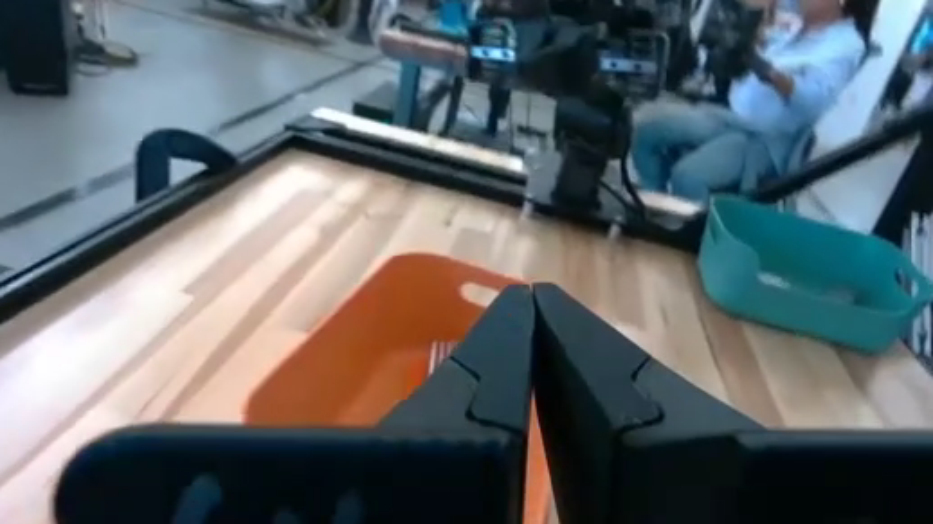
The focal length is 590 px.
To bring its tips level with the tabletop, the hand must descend 0.224 meters.
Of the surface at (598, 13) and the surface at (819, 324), the surface at (598, 13) is higher.
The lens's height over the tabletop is 0.286 meters.
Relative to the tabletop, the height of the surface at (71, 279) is 0.000 meters.
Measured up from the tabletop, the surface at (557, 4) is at 0.241 meters.
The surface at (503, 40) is 0.200 meters above the tabletop.
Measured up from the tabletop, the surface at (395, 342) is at 0.020 meters.
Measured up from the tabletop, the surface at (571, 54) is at 0.209 meters.
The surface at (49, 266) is 0.017 meters above the tabletop.
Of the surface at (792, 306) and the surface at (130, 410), the surface at (130, 410) is lower.
